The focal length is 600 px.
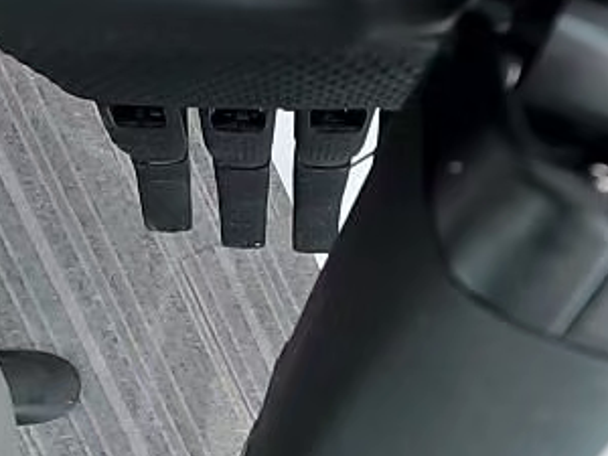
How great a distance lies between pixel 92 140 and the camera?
2.187 feet

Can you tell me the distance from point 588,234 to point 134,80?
0.193 feet

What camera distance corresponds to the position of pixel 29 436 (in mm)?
567

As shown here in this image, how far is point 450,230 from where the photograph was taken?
0.05m

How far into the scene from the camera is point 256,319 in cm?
69.6

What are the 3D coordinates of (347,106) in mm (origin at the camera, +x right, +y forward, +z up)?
(6, 87, 17)

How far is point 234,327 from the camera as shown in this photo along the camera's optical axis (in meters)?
0.68

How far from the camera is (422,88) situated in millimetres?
55

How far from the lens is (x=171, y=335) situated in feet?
2.13

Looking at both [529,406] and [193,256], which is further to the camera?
[193,256]

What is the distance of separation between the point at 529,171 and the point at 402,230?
1.1 cm

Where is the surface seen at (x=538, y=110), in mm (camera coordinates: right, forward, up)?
(19, 51, 9)

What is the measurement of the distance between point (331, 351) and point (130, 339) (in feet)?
2.00

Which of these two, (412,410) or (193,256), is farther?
(193,256)

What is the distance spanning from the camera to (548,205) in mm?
47

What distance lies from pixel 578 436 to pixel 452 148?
0.03m

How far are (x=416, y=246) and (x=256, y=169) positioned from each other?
91 millimetres

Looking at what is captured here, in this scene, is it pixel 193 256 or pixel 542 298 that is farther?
pixel 193 256

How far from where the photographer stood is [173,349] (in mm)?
647

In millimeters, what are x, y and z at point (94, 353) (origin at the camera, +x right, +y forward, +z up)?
(-219, 612, -131)
